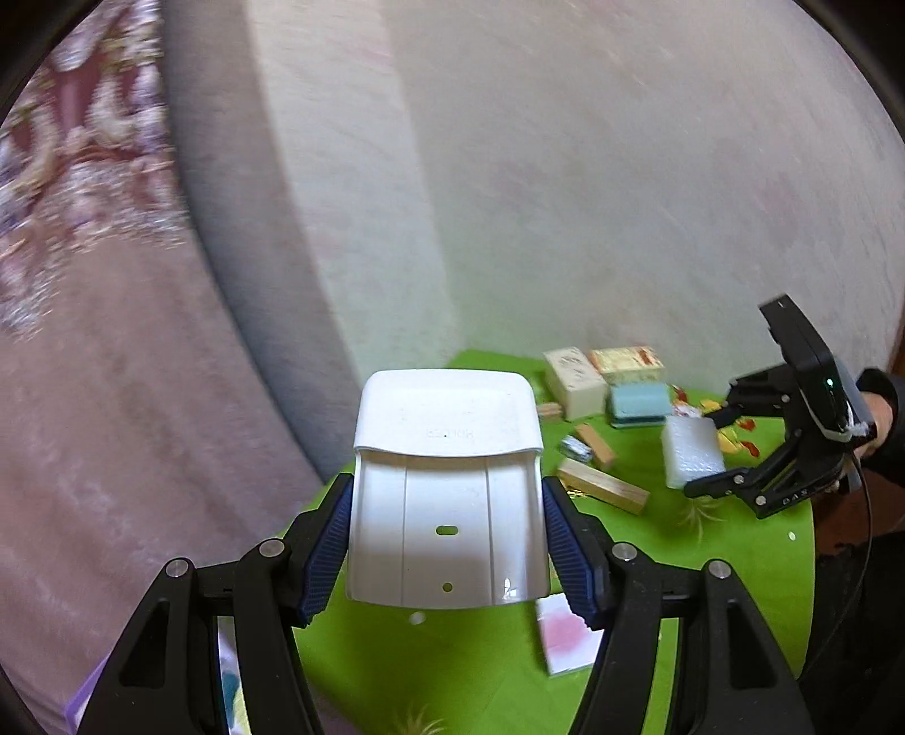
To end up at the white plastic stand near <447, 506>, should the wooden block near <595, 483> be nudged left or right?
left
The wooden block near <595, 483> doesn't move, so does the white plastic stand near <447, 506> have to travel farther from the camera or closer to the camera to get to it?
farther
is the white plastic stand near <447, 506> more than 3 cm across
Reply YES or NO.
YES
